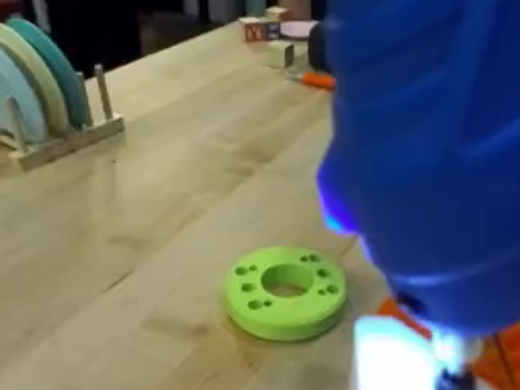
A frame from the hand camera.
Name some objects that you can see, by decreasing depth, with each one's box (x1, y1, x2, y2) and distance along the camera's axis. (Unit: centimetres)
1. wooden letter block: [238, 17, 268, 42], 91.9 cm
2. wooden letter block: [266, 40, 294, 68], 81.9 cm
3. orange marker: [288, 73, 336, 91], 77.6 cm
4. green round disc: [224, 246, 347, 342], 42.4 cm

